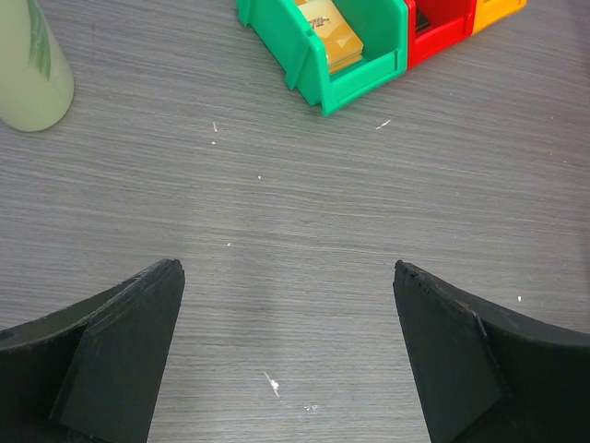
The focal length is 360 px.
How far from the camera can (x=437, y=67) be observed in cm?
44.5

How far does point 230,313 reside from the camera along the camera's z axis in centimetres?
30.9

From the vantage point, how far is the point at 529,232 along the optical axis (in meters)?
0.409

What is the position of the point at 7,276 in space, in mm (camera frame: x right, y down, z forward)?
(-223, 41, 277)

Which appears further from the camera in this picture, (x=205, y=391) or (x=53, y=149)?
(x=53, y=149)

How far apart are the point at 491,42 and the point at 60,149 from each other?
0.530 m

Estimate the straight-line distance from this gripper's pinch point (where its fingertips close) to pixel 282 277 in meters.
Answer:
0.181

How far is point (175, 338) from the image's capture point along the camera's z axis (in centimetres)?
29.3

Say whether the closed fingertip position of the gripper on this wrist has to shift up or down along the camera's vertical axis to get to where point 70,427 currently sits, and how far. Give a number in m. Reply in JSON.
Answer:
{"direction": "down", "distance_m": 0.024}

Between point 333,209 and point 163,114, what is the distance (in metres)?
0.187

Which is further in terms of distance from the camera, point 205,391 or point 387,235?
point 387,235

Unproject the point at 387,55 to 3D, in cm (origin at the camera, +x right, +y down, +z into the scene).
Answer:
(9.5, -17.3, 37.1)

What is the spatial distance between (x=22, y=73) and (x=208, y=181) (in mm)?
156

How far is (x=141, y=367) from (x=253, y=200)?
24.2 centimetres

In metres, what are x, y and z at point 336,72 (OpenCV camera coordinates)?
(0.045, -0.166, 0.398)

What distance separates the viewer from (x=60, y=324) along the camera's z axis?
0.081 meters

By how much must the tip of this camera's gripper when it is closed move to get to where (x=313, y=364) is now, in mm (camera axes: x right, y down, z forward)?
(19, 104, 165)

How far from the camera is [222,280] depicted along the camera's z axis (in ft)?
1.033

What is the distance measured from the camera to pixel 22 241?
0.286 m

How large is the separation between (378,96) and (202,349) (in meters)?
0.322

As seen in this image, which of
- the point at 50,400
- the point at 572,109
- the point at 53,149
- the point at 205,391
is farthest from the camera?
the point at 572,109

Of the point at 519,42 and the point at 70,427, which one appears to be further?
the point at 519,42

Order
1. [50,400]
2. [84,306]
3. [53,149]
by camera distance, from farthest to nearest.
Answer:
[53,149] > [84,306] > [50,400]

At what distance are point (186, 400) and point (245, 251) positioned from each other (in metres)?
0.128

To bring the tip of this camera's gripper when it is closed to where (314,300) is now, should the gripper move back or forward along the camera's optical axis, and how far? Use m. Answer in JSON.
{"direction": "forward", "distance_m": 0.180}

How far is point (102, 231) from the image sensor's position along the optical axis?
0.302 meters

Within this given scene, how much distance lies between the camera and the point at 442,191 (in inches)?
15.60
